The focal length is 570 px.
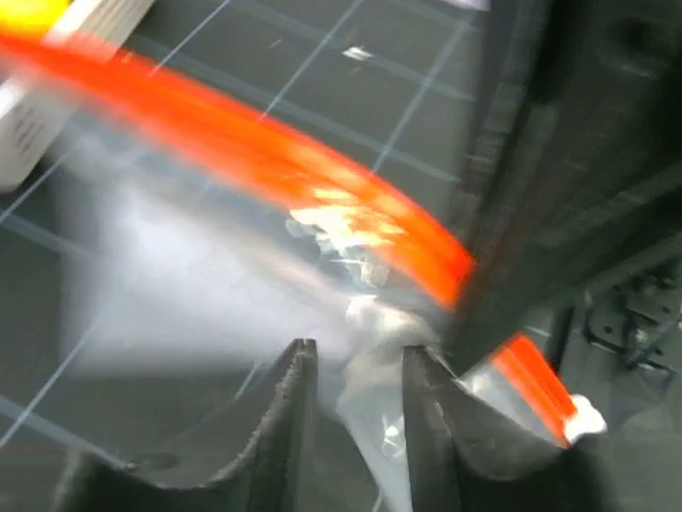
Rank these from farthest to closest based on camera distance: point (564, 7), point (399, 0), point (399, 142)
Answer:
point (399, 0) → point (399, 142) → point (564, 7)

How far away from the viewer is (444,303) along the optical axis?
137 mm

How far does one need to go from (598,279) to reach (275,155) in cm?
8.8

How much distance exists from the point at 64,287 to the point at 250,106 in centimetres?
21.8

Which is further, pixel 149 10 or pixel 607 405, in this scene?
pixel 149 10

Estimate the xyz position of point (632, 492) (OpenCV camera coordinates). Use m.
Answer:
(0.017, 0.014, 0.031)

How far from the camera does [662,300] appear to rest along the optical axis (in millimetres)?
424

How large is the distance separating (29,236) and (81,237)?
0.04m

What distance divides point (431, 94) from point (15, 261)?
0.37 meters

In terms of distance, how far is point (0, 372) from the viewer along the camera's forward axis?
35.7 centimetres

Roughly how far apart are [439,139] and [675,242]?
1.254 feet

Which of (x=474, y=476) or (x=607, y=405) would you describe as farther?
(x=607, y=405)

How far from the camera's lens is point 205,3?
576 millimetres

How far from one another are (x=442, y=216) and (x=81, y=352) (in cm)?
28.2

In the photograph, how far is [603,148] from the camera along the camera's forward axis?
0.366 feet

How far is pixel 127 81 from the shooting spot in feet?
0.38

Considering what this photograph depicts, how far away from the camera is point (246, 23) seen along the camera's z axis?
56.5cm

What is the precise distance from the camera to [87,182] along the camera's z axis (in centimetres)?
44.3

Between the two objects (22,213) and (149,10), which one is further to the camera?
(149,10)

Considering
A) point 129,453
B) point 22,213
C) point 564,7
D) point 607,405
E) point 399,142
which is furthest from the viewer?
point 399,142

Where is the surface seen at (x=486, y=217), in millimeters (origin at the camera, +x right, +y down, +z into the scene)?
(35, -9, 135)

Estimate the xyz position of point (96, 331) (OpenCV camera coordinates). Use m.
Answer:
(-0.160, 0.050, 0.377)

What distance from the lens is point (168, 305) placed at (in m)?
0.39
